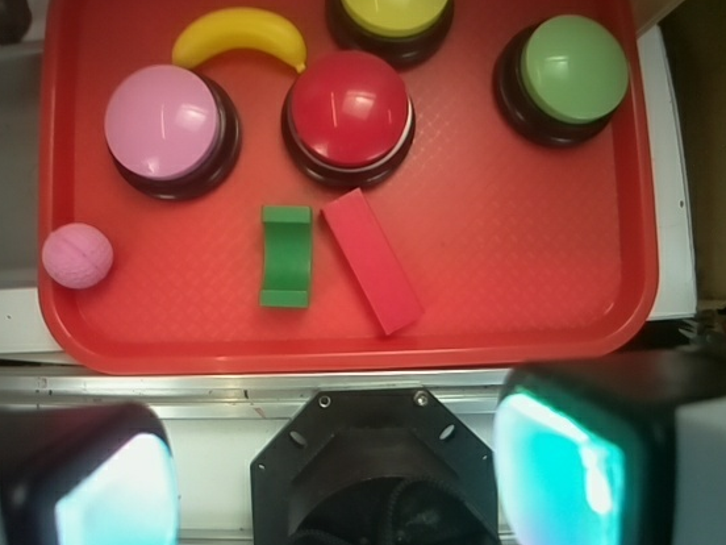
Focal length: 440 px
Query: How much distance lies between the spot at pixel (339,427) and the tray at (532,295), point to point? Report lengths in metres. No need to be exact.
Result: 0.15
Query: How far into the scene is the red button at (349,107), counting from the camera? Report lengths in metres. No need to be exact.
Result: 0.25
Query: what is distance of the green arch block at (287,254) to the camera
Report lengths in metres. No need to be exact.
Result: 0.27
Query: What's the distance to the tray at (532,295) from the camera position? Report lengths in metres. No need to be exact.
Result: 0.30
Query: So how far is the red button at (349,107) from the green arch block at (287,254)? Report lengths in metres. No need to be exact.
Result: 0.10
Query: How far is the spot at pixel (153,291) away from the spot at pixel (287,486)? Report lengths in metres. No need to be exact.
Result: 0.15
